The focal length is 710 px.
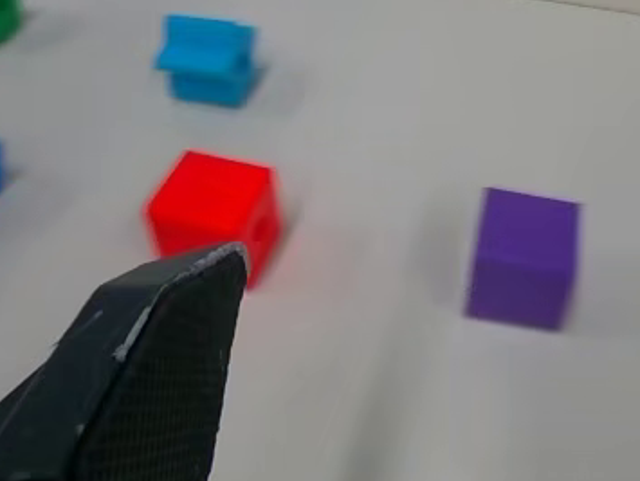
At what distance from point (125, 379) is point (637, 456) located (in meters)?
0.143

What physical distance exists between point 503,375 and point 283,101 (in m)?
0.143

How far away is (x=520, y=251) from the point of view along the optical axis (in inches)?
7.20

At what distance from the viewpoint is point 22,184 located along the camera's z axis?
25.3 cm

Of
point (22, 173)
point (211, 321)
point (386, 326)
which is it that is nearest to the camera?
point (211, 321)

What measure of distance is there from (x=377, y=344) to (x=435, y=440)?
3.3cm

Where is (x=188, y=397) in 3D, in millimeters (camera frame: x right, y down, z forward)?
(-14, 17, 83)

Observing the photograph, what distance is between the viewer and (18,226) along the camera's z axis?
0.240 meters

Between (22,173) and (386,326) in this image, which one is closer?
(386,326)

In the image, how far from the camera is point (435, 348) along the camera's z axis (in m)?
0.197

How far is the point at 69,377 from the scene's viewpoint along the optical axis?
0.219 ft

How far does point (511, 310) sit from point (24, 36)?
0.803ft

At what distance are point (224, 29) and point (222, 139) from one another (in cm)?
4.2

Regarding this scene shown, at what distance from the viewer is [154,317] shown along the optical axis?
0.073 metres

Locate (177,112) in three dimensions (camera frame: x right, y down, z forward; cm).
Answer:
(-5.4, -4.9, 27.8)

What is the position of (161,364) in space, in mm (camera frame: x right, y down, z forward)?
(-16, 12, 75)

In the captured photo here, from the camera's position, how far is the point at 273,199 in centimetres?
21.6

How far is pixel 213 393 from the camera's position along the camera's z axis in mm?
93

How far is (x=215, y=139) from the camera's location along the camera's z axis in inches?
10.45

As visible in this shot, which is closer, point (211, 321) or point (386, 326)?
point (211, 321)

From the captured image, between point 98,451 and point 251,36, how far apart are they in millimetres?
227

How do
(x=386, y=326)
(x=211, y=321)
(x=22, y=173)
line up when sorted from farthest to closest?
(x=22, y=173) → (x=386, y=326) → (x=211, y=321)
